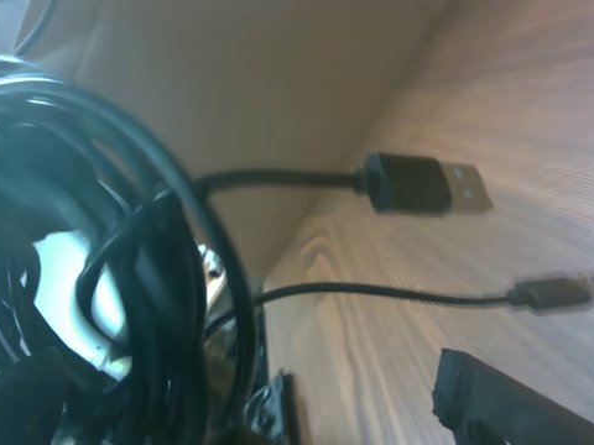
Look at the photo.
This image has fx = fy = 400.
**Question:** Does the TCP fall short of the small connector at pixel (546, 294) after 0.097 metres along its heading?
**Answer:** Yes

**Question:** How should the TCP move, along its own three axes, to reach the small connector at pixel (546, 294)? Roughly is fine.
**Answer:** It's 20 centimetres right, 9 centimetres down and 16 centimetres forward.

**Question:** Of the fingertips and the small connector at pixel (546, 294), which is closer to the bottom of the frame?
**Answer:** The fingertips are nearer the bottom of the frame than the small connector at pixel (546, 294).

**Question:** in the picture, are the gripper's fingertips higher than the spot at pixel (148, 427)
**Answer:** Yes.

